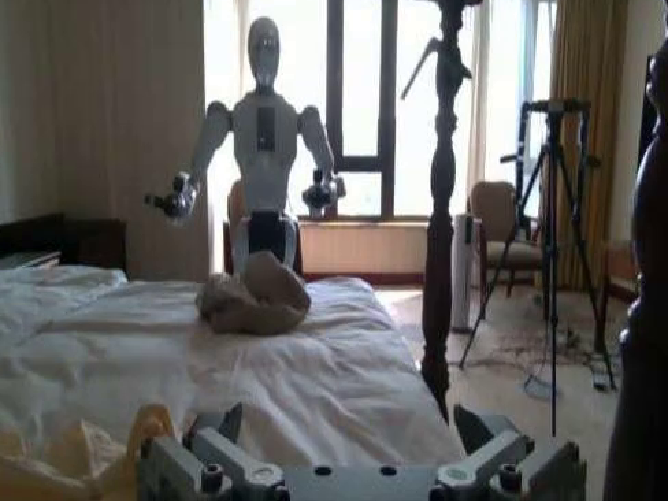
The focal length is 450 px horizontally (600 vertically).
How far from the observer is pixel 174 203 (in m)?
1.702

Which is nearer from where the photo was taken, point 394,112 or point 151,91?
point 151,91

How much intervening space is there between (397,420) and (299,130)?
140.2 centimetres

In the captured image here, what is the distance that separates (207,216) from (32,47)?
1.482 metres

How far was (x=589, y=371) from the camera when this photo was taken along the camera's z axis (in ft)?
8.622

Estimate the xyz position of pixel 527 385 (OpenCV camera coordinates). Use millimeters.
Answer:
(1077, 565, 2481)

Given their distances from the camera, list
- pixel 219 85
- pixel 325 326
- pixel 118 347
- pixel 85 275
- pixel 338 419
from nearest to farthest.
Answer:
pixel 338 419 → pixel 118 347 → pixel 325 326 → pixel 85 275 → pixel 219 85

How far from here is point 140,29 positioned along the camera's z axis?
11.222 feet

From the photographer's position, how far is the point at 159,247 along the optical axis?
11.524 feet

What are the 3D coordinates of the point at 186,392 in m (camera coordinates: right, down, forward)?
(-0.310, 0.224, 0.917)

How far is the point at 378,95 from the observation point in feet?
15.743

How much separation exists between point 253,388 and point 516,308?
3.384 m

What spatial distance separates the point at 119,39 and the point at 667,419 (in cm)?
379.1

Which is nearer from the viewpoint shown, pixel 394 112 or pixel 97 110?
pixel 97 110

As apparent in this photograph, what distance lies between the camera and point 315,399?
34.70 inches

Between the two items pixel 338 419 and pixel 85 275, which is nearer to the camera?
pixel 338 419

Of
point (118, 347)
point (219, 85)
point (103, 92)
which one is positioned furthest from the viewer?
point (219, 85)

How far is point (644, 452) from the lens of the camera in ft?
1.733

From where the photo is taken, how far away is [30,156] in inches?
120.53

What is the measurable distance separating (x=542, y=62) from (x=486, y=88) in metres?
0.635

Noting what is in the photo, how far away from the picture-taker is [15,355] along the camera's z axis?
1038 mm

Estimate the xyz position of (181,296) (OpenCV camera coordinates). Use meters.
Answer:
(-0.564, 0.128, 1.621)

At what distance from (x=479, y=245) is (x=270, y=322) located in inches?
115.20
